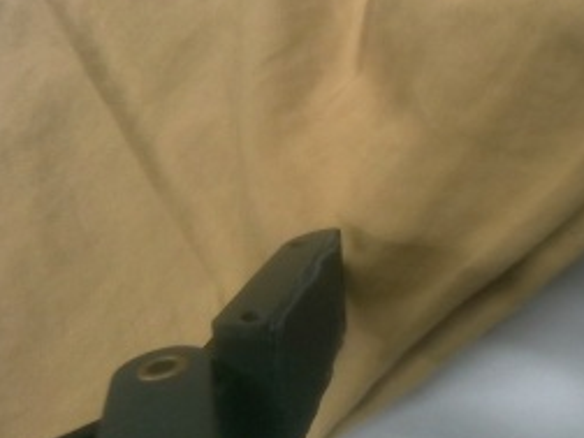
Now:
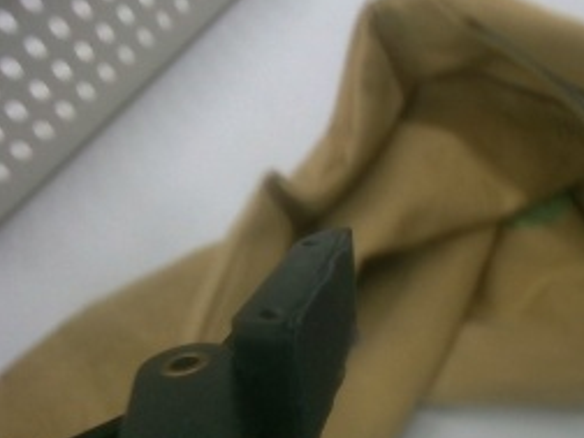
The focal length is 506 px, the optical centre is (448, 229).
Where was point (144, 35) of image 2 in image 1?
out of view
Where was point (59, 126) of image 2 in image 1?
out of view
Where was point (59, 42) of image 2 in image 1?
out of view
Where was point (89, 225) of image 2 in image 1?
out of view
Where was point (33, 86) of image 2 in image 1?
out of view
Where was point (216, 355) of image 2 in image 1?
on the gripper
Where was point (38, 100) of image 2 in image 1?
out of view
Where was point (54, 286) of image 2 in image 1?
out of view
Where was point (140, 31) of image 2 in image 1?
out of view
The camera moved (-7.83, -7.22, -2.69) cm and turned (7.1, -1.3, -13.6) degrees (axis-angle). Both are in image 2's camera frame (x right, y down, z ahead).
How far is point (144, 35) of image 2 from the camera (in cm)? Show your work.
Same point in image 1: out of view, so can't triangulate
Depth by eye ~ 28.8 cm
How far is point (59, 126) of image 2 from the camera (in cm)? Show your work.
Same point in image 1: out of view, so can't triangulate
Depth by eye ~ 27.2 cm
